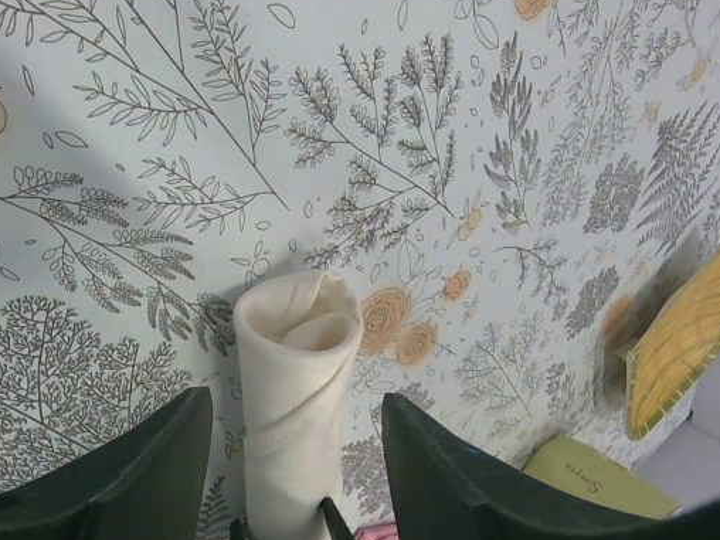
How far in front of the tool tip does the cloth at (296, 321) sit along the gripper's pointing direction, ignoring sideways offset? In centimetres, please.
7.3

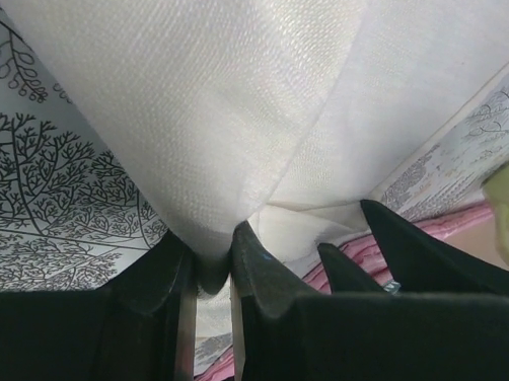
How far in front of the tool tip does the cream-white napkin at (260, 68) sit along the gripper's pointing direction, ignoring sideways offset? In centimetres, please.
0.8

